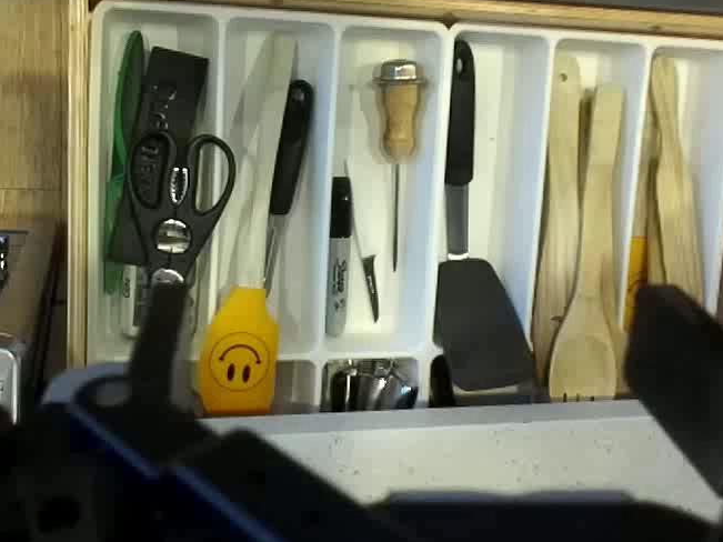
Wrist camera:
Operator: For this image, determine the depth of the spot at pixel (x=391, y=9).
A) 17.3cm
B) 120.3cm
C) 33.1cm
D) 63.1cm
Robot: D) 63.1cm
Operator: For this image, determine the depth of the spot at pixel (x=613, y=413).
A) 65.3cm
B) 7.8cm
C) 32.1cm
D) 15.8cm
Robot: A) 65.3cm
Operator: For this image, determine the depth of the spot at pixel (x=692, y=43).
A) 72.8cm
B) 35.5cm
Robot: A) 72.8cm
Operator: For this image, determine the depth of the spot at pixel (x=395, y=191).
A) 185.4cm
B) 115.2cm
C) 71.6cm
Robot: C) 71.6cm
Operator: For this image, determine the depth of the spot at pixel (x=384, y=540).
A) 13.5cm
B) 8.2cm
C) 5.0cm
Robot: B) 8.2cm
